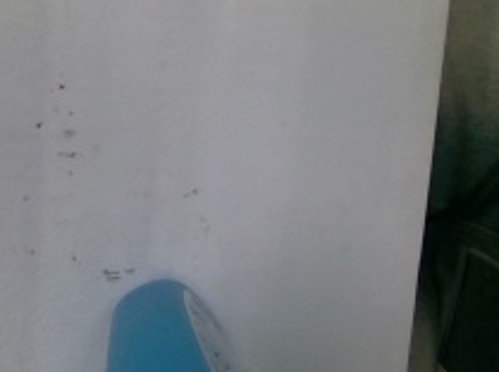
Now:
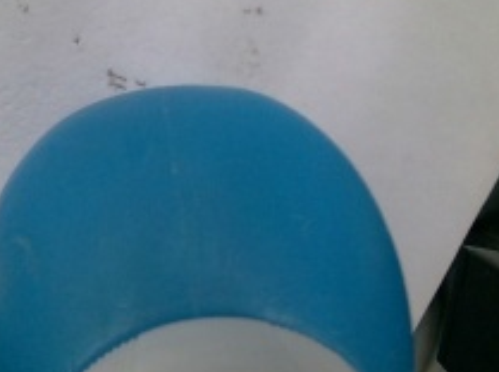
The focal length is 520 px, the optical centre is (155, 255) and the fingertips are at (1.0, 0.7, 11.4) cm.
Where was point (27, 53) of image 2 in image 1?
[42, 281]
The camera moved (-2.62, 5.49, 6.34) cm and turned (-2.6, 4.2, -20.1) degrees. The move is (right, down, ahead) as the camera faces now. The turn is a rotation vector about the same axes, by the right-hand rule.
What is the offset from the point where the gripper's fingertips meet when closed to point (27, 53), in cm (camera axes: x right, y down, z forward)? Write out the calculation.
Match in image 1: (42, 281)
Lens distortion: small
Corrected for the turn = (42, 281) rotated by (2.6, -4.2, 20.1) degrees = (4, 210)
Shift in y = 210 - 53 = 157 px
Pixels from centre = 210 - 255 = -45 px
Depth = (focal length * move down - pixels from centre * move ahead) / shift = (520 * 5.49 - (-45) * 6.34) / 157 = (2854.8 - (-285.3)) / 157 = 3140.1 / 157 = 20.0 cm
Right of the camera = (x - centre x) * depth / focal length = (27 - 155) * 20.0 / 520 = -4.9 cm
Down from the camera = (y - centre y) * depth / focal length = (53 - 255) * 20.0 / 520 = -7.8 cm
From the fingertips = (right, down, depth) - fingertips = (-4.9, -7.8, 20.0) - (1.0, 0.7, 11.4) = (-5.9, -8.5, 8.6) cm
Would closing now pinch that exact spot? no
